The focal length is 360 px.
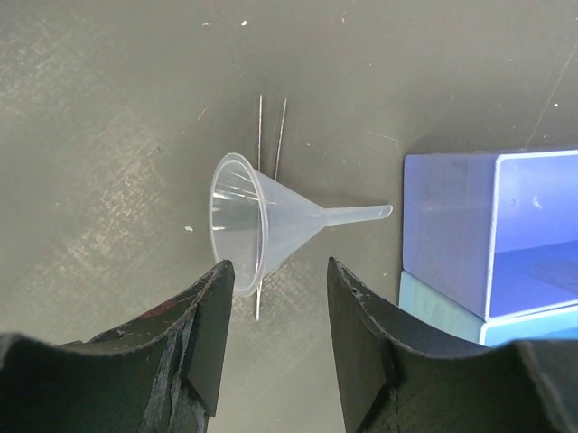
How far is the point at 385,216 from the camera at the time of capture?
0.214 metres

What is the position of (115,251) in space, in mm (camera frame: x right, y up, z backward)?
(-89, -16, -180)

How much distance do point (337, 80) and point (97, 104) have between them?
0.391 feet

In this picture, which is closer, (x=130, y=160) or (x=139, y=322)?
(x=139, y=322)

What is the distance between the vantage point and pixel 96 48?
158 millimetres

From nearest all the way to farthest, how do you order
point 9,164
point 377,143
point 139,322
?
point 139,322
point 9,164
point 377,143

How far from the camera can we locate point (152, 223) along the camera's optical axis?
7.14 inches

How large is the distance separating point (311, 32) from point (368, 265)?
0.136 meters

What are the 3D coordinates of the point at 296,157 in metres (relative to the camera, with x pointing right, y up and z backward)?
(0.004, 0.034, -0.192)

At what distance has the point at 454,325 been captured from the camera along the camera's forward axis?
172mm

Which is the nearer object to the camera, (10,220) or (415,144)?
(10,220)

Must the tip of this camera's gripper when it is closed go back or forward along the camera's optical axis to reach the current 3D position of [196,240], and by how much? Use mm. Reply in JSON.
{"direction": "forward", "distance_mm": 40}

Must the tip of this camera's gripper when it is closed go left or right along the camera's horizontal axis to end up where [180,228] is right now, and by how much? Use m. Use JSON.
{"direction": "left", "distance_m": 0.053}

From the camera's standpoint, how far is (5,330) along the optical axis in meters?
0.175

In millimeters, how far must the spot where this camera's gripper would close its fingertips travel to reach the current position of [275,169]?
63

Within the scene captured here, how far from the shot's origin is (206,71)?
0.563 feet

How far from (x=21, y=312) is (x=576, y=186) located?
34.7 cm

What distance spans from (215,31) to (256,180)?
0.074 metres

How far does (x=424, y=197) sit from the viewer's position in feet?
0.623

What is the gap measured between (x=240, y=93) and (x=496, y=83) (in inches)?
6.13

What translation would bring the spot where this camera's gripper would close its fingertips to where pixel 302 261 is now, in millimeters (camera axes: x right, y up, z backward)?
(11, -4, -58)

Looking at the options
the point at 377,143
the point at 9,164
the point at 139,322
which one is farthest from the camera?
the point at 377,143

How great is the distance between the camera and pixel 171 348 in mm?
67

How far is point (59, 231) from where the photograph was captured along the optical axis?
0.562 feet

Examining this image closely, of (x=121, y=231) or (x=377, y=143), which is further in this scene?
(x=377, y=143)

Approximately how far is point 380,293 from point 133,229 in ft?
0.497

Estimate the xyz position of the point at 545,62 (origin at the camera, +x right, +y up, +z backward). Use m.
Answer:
(0.160, 0.098, -0.219)
